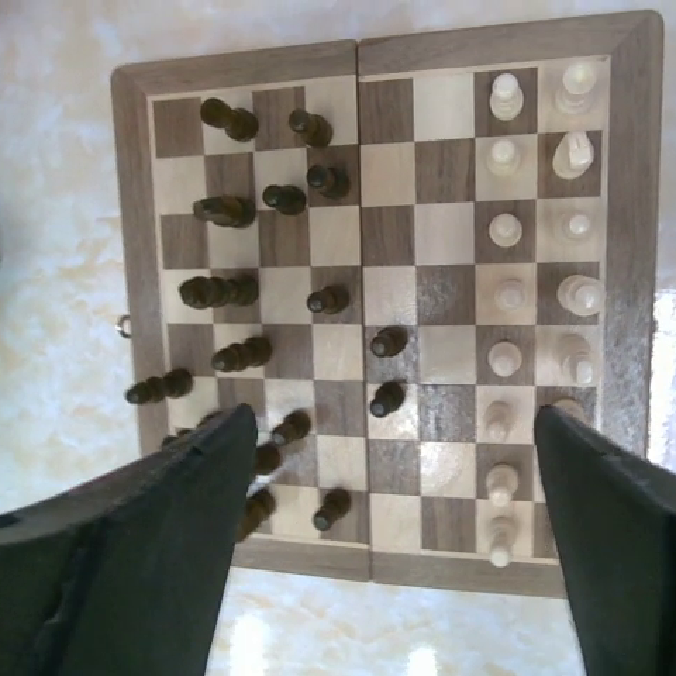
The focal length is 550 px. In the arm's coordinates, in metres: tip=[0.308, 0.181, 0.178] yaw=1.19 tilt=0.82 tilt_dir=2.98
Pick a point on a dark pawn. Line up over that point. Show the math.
Dark pawn: pixel (238, 123)
Going straight down, the gripper lands at: (459, 363)
Offset right in the picture: about -0.111 m
Offset up in the picture: about 0.119 m
Picture right, in the arm's axes = (cos(yaw), sin(yaw)) = (cos(1.19), sin(1.19)) = (0.372, 0.928)
Picture up, in the arm's axes = (-sin(yaw), cos(yaw)) = (-0.928, 0.372)
Move = offset right * picture right + offset up * picture up = -0.111 * (0.372, 0.928) + 0.119 * (-0.928, 0.372) = (-0.152, -0.059) m
Goal = tip + move = (0.308, 0.181) + (-0.152, -0.059) = (0.156, 0.122) m
Length of the move = sqrt((-0.152)^2 + (-0.059)^2) = 0.163 m
Lined up already (within 0.02 m)? 0.163 >= 0.02, so no
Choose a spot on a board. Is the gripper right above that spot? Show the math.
Board: pixel (404, 242)
Going straight down, the gripper lands at: (459, 363)
Offset right in the picture: about -0.029 m
Offset up in the picture: about 0.061 m
Picture right, in the arm's axes = (cos(yaw), sin(yaw)) = (cos(1.19), sin(1.19)) = (0.372, 0.928)
Picture up, in the arm's axes = (-sin(yaw), cos(yaw)) = (-0.928, 0.372)
Move = offset right * picture right + offset up * picture up = -0.029 * (0.372, 0.928) + 0.061 * (-0.928, 0.372) = (-0.067, -0.004) m
Goal = tip + move = (0.308, 0.181) + (-0.067, -0.004) = (0.241, 0.177) m
Length of the move = sqrt((-0.067)^2 + (-0.004)^2) = 0.067 m
Lined up (within 0.02 m)? 0.067 >= 0.02, so no
